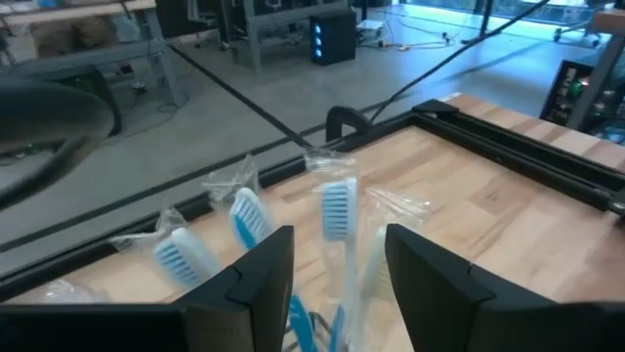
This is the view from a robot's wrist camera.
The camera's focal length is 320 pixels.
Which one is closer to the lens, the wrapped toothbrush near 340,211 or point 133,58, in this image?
the wrapped toothbrush near 340,211
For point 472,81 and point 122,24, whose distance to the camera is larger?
point 472,81
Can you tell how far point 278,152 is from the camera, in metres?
2.06 m
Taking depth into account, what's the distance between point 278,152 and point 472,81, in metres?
2.00 m
